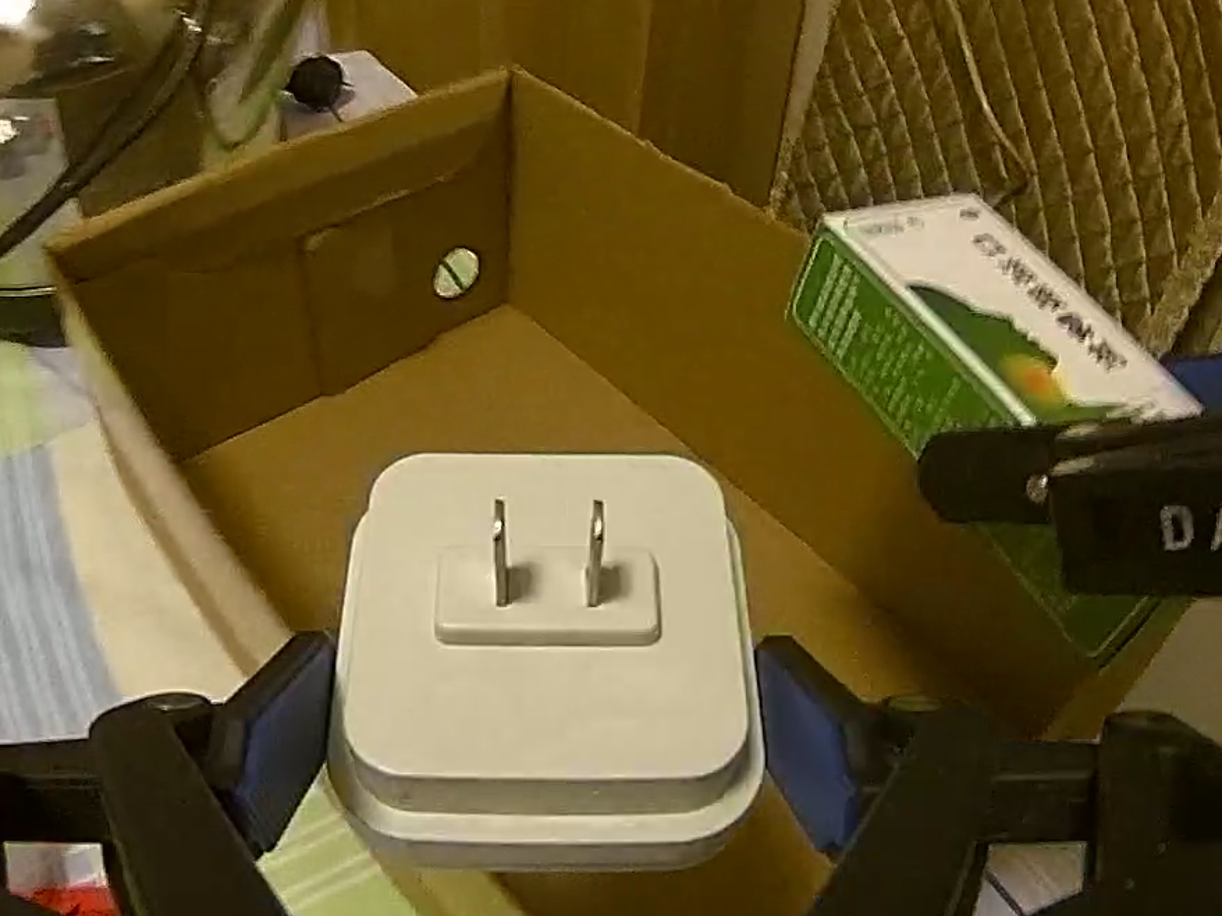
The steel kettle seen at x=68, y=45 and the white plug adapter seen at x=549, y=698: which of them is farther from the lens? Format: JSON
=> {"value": "steel kettle"}
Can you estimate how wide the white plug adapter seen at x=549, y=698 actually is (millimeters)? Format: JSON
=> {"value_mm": 55}
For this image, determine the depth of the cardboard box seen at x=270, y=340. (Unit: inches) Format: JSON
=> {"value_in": 16.4}
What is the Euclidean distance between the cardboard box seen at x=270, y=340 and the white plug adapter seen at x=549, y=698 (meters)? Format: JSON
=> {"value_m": 0.315}
